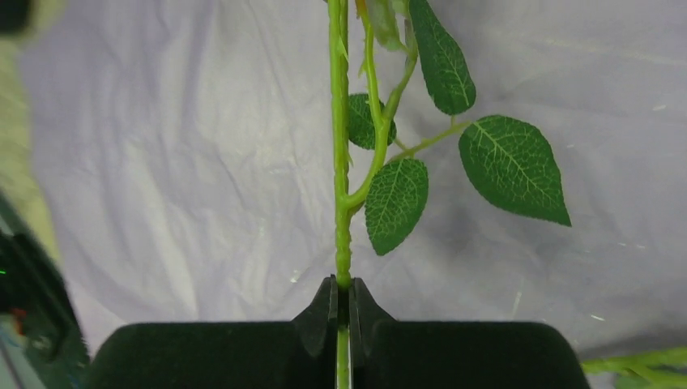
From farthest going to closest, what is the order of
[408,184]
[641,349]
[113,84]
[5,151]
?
1. [5,151]
2. [113,84]
3. [641,349]
4. [408,184]

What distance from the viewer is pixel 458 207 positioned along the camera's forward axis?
16.9 cm

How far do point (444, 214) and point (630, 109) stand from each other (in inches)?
3.31

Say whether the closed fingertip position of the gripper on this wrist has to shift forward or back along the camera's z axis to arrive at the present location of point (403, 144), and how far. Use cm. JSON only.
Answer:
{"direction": "forward", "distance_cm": 2.7}

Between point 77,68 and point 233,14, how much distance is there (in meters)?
0.174

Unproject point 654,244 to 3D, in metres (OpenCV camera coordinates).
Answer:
(0.121, 0.018, 0.138)

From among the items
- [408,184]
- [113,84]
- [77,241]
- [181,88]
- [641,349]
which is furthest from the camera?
[77,241]

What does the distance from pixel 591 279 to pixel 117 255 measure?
0.334m

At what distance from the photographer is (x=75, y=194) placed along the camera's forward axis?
0.309m

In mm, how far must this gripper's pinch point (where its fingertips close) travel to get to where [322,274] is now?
65

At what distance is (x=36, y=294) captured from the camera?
382 millimetres

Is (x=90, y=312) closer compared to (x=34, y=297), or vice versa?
(x=90, y=312)

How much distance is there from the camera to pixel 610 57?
134 mm

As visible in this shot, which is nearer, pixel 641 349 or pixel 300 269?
pixel 641 349

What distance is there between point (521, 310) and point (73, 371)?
1.537 ft

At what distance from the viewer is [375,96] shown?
129 mm

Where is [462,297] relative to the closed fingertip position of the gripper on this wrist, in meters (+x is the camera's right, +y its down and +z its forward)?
(0.059, 0.014, 0.030)

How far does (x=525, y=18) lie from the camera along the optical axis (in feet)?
0.470

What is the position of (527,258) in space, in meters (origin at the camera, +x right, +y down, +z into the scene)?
(0.081, 0.027, 0.159)

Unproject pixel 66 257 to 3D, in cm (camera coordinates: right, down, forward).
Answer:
(-25.4, 5.2, 31.1)

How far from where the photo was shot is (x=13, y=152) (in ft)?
1.181

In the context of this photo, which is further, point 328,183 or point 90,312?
point 90,312

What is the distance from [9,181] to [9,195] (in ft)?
0.056

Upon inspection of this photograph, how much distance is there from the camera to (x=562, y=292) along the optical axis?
0.155m

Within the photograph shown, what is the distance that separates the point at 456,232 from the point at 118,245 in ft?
0.903

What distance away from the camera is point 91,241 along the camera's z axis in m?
0.304

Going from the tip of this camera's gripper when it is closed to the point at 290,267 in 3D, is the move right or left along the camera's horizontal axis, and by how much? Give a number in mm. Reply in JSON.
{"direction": "left", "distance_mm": 35}
